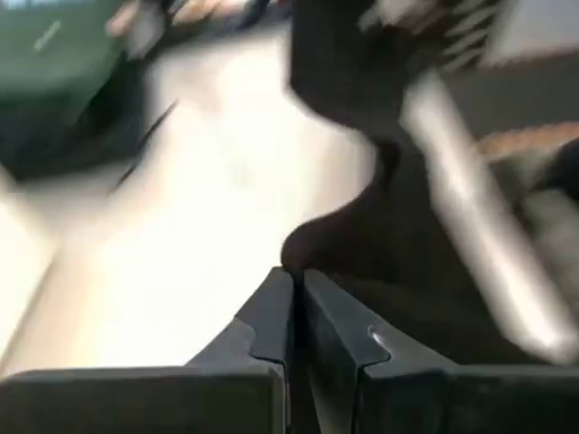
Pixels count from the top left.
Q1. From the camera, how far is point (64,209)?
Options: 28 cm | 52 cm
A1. 52 cm

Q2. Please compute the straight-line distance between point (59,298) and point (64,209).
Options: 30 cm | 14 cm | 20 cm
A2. 14 cm

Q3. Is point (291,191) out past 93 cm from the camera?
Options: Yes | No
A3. No

